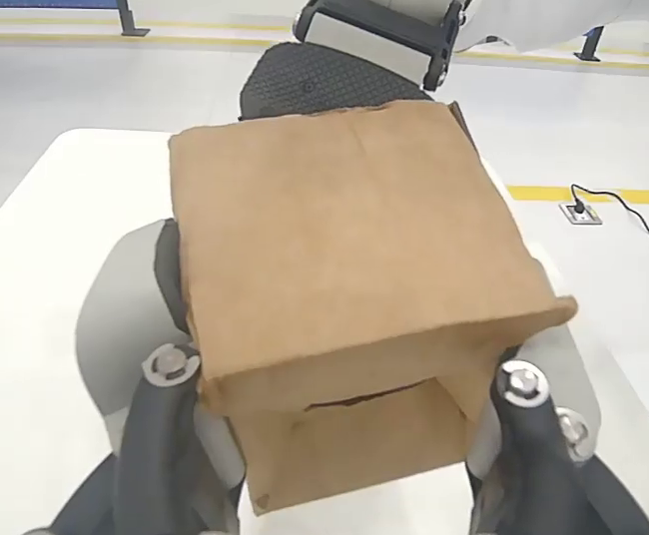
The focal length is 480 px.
### Depth reading at pixel [499, 500]?
1: 8 cm
2: 36 cm
3: 17 cm
1

### Depth reading at pixel [572, 526]?
1: 11 cm
2: 7 cm
3: 4 cm
4: 18 cm
2

### Depth reading at pixel [183, 25]?
1: 416 cm
2: 291 cm
2

### Depth reading at pixel [178, 125]?
1: 200 cm
2: 438 cm
3: 92 cm
4: 42 cm
1

### Depth reading at pixel [159, 80]?
1: 235 cm
2: 55 cm
3: 114 cm
1

### Depth reading at pixel [387, 439]?
1: 12 cm
2: 7 cm
3: 20 cm
1

### Find the depth of pixel [115, 182].
1: 35 cm
2: 21 cm
3: 57 cm
4: 92 cm
3

### Pixel [499, 500] from pixel [183, 25], distance?
1: 600 cm
2: 185 cm
3: 333 cm
3

